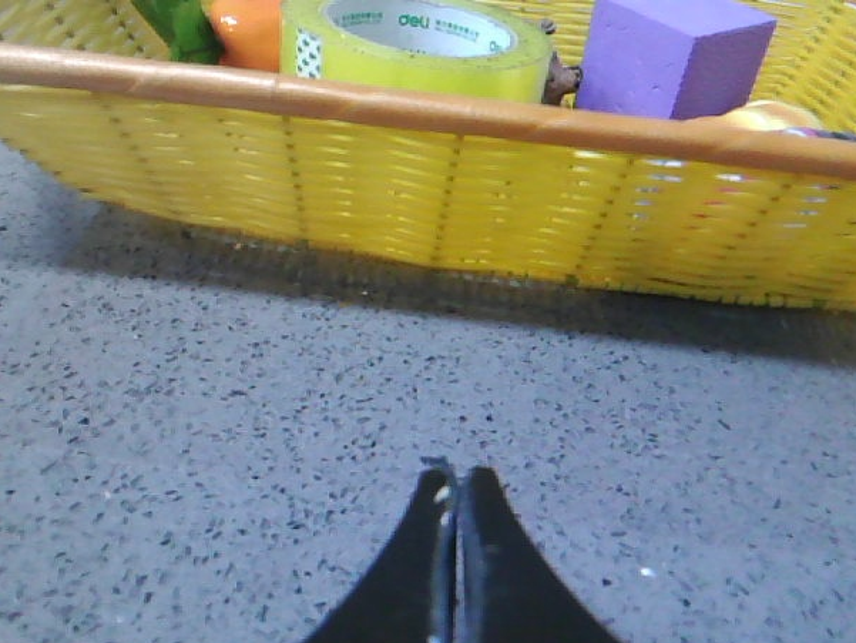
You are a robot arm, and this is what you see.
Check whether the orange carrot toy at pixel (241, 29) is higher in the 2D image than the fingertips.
Yes.

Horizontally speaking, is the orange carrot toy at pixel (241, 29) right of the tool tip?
No.

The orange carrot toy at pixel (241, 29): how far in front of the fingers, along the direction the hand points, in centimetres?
23.6 centimetres.

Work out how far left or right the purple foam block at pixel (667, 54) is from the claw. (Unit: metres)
Looks like 0.095 metres right.

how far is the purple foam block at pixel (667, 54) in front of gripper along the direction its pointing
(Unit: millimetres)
234 millimetres.

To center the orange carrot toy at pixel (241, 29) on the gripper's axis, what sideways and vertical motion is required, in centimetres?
The gripper should go 9.2 centimetres left and 8.5 centimetres up.

